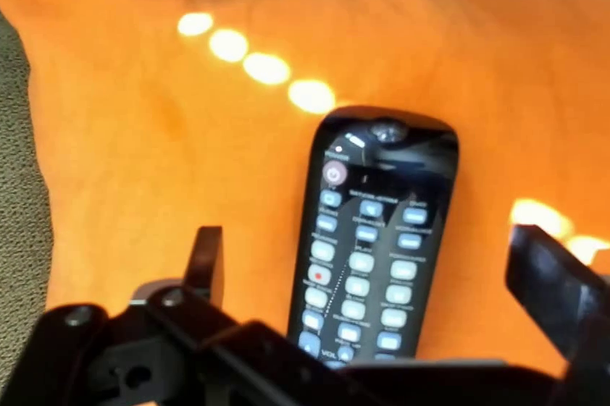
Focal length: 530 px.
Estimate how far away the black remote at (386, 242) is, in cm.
17.3
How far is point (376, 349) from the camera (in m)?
0.184
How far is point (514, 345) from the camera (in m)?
0.197
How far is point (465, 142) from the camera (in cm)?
19.0
